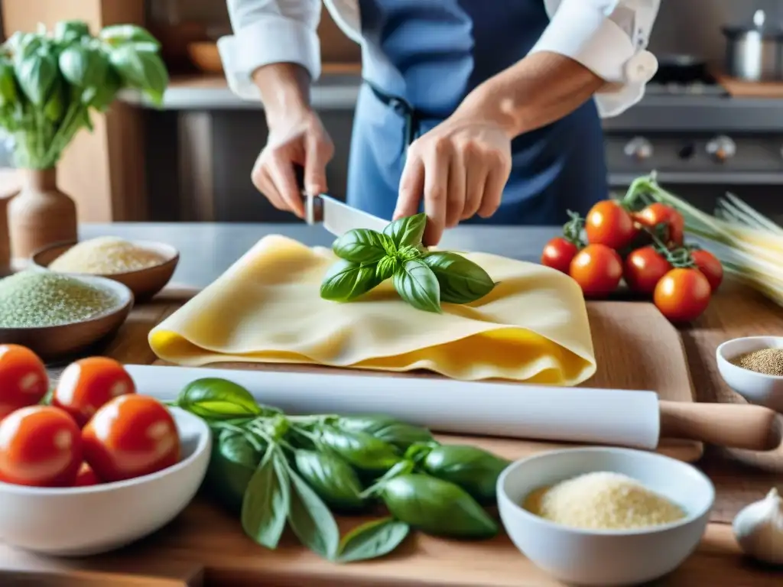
> teleop here, will the basil sprig at [339, 475] fit between the pads at 0.2 m open?
yes
> teleop here, will the ripe red tomato at [131, 438] fit between the pads at 0.03 m open?
no
> how long is the wooden bowl at [128, 278] actually, not in the image
Measure in metres.
0.14
> How long is the bowl of grains at [113, 261] from one end to the other? Measure in metres.
0.14
